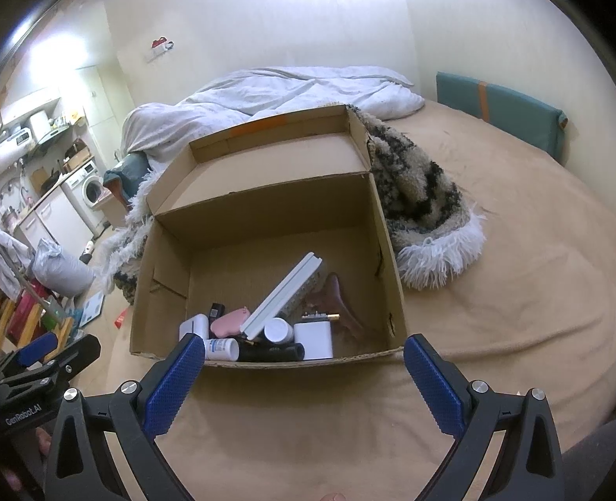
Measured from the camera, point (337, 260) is 0.309 m away.
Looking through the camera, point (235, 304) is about 0.305 m away.
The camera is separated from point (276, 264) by 0.322 m.
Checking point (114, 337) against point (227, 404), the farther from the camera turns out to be point (114, 337).
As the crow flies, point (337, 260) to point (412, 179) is 0.156 m.
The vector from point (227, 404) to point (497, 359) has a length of 0.310 m.
